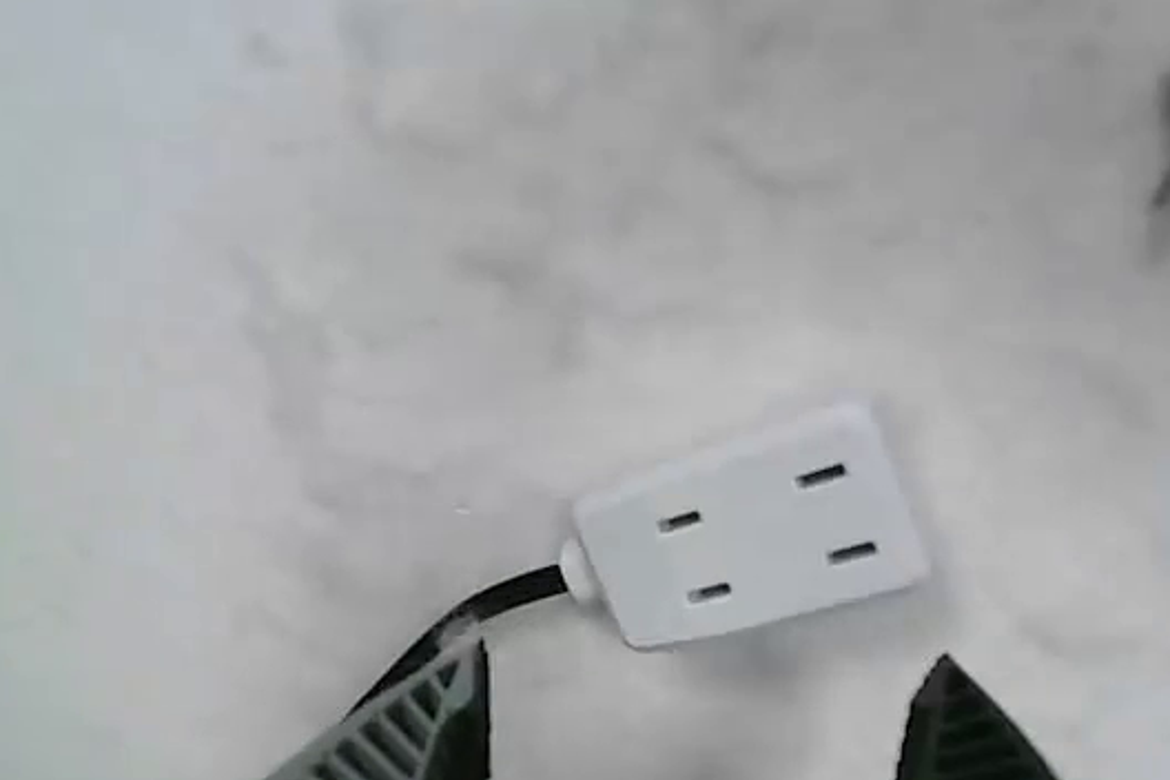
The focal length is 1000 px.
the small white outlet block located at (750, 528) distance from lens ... 0.142 m
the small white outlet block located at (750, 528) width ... 0.026 m
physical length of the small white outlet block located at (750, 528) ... 0.047 m
